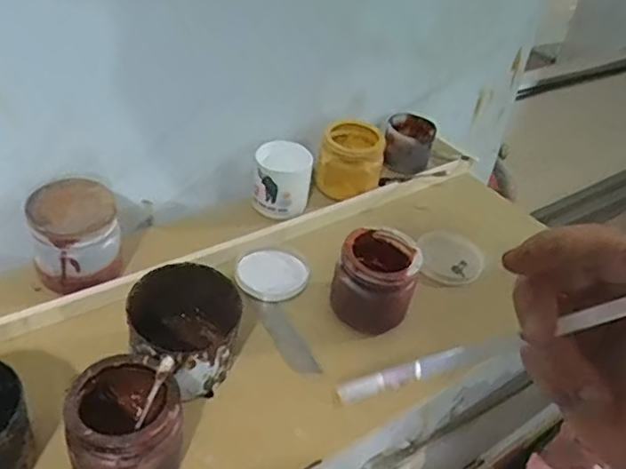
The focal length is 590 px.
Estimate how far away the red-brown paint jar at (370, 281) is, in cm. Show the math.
Endpoints: (391, 229), (357, 331)
Actual span ≈ 7.5 cm
Apparent span = √((391 − 357)² + (331 − 229)²) = 108 px
Distance from the camera = focal length × actual span / apparent span = 590 × 7.5 / 108 = 41.0 cm
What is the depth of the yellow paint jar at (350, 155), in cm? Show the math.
Endpoints: (350, 119), (350, 198)
Actual span ≈ 6.9 cm
Apparent span = 198 − 119 = 79 px
Distance from the camera = focal length × actual span / apparent span = 590 × 6.9 / 79 = 51.5 cm
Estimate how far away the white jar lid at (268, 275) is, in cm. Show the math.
Endpoints: (235, 275), (309, 275)
Actual span ≈ 5.6 cm
Apparent span = 309 − 235 = 74 px
Distance from the camera = focal length × actual span / apparent span = 590 × 5.6 / 74 = 44.6 cm
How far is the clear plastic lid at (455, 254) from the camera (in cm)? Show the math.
Endpoints: (423, 258), (484, 258)
Actual span ≈ 5.0 cm
Apparent span = 484 − 423 = 61 px
Distance from the camera = focal length × actual span / apparent span = 590 × 5.0 / 61 = 48.4 cm
